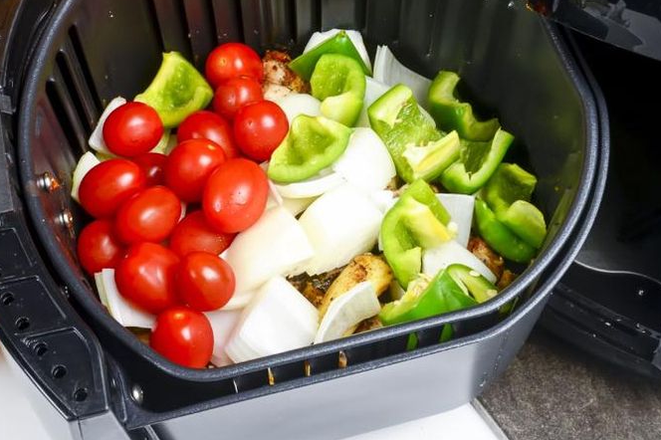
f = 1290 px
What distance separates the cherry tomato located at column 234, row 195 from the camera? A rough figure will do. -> 52cm.
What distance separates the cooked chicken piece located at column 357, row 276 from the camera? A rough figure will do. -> 52cm.
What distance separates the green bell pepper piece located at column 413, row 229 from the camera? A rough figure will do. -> 53cm.
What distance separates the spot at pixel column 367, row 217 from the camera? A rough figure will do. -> 53cm.
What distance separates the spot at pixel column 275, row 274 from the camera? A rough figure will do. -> 53cm.
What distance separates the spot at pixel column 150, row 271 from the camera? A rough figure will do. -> 51cm.
